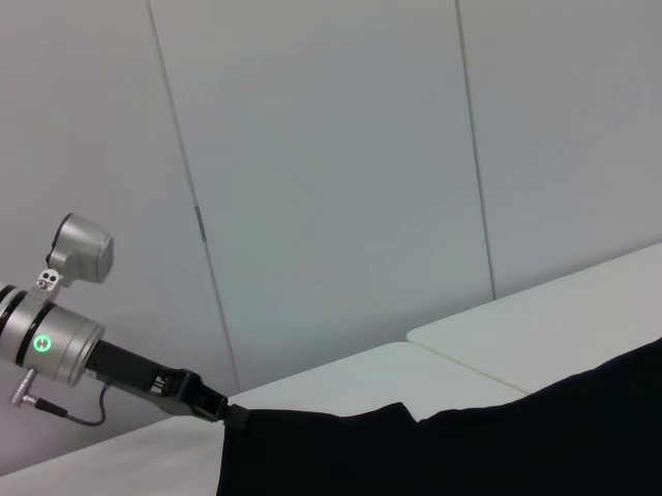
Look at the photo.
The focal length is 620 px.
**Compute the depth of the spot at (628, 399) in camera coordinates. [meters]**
0.572 meters

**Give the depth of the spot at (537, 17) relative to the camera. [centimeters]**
91.1 centimeters

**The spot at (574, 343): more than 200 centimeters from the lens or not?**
No

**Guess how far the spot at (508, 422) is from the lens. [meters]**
0.569 meters

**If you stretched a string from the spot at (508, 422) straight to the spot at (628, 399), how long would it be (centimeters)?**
11.1 centimeters

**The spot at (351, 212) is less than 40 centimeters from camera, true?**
No

